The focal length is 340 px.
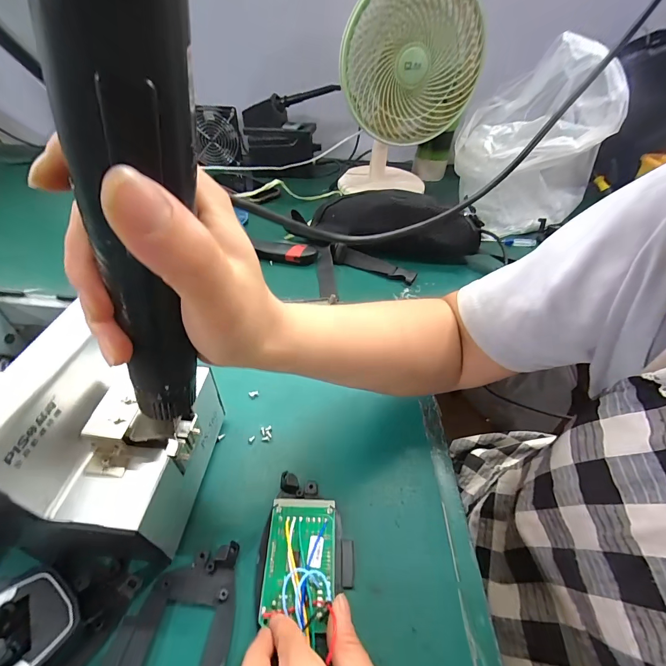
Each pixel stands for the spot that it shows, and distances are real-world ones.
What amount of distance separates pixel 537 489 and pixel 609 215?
23.3 cm

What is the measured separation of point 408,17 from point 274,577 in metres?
0.749

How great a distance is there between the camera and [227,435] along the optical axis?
323 millimetres

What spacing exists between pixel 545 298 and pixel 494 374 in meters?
0.092

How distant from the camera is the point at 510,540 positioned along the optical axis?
0.330 m

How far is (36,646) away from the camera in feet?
0.675

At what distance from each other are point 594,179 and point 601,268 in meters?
0.766

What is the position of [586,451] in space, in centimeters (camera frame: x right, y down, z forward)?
(18.9, 8.9, 25.2)

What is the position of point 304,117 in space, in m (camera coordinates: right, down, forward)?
(-0.067, -0.509, 0.801)

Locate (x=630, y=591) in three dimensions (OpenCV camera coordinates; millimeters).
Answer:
(191, 165, 217)

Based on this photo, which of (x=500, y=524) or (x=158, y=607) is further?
(x=500, y=524)

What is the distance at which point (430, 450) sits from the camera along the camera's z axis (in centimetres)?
32.1

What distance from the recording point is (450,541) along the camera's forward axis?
0.881ft

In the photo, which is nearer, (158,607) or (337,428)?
(158,607)

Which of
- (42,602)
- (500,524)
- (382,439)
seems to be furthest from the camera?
(500,524)

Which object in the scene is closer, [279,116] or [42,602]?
[42,602]

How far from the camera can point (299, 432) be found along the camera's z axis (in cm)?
33.2

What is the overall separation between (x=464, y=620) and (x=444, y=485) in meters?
0.091

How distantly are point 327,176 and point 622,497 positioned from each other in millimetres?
794

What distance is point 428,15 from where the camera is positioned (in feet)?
1.785

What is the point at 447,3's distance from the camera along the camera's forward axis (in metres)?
0.528

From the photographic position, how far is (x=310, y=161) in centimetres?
77.1

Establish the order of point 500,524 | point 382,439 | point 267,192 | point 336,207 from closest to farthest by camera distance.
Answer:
1. point 382,439
2. point 500,524
3. point 336,207
4. point 267,192
